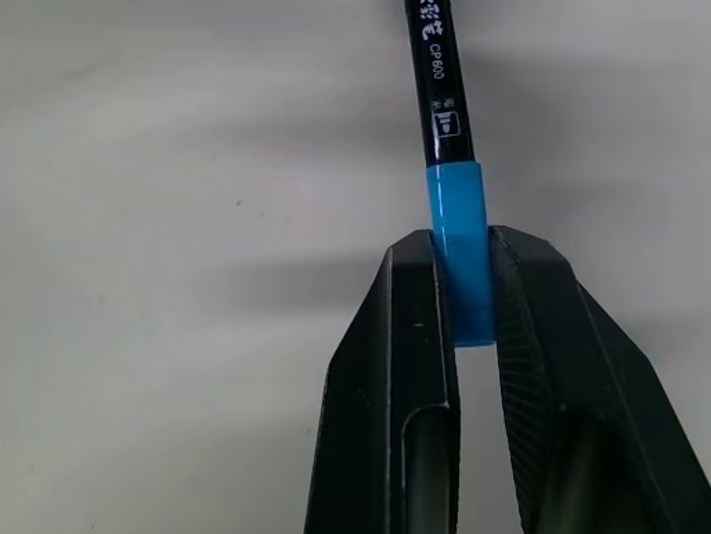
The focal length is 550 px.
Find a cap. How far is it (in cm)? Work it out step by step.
Pixel: (454, 242)
Edge pixels: (452, 164), (475, 346)
Size in pixels = √((475 − 452)² + (346 − 164)²) = 183 px
Actual size ≈ 3.2 cm
Distance = focal length × actual size / size in pixels = 550 × 3.2 / 183 = 9.6 cm
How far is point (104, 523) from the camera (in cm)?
12.2
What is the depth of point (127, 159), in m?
0.150
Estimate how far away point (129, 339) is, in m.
0.136
